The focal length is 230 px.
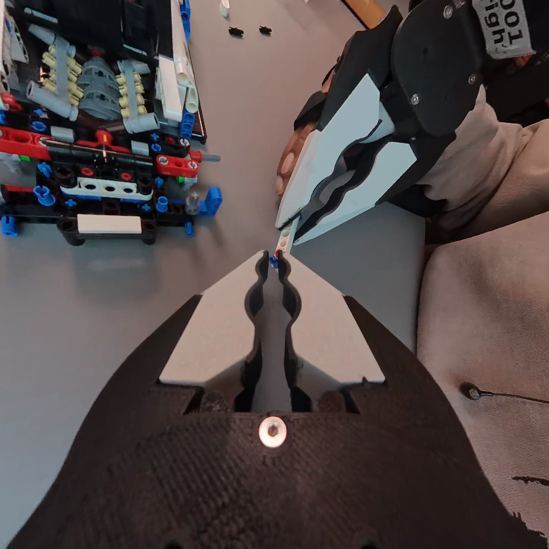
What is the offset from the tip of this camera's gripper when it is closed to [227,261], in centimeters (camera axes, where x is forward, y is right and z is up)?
(0.8, -3.3, -0.5)

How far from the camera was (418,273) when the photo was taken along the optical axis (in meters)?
0.275

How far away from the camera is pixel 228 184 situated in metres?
0.181

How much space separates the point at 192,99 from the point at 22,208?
0.363ft

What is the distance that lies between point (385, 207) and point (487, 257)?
0.114 m

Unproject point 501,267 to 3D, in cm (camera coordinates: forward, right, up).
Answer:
(21.6, 21.2, 0.7)

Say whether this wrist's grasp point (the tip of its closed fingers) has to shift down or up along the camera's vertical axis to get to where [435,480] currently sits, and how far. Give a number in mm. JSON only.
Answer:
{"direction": "down", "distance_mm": 53}

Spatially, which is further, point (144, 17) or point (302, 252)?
point (302, 252)

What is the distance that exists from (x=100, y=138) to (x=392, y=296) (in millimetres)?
260

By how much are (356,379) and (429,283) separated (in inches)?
9.55

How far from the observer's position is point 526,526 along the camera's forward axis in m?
0.145

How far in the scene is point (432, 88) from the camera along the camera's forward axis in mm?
140

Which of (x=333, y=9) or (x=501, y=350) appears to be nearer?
(x=501, y=350)

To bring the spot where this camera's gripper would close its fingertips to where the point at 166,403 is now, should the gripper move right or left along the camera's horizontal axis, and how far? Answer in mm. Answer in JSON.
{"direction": "left", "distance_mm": 28}

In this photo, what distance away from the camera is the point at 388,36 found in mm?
128

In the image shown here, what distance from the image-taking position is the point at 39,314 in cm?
10.7

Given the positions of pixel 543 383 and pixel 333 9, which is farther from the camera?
pixel 333 9

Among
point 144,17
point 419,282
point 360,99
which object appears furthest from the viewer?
point 419,282

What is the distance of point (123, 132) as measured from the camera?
0.124 meters

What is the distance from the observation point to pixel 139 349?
72mm

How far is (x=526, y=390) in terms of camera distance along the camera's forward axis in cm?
16.6

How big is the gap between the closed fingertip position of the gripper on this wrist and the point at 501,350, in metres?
0.203

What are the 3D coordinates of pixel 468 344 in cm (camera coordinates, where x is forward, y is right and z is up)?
(20.3, 17.1, -6.2)

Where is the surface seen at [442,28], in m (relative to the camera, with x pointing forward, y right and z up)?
(0.130, 0.095, 0.139)

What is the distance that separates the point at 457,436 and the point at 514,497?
0.612ft

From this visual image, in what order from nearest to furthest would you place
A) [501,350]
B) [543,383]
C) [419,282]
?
[543,383] → [501,350] → [419,282]

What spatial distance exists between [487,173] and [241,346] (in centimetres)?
36.3
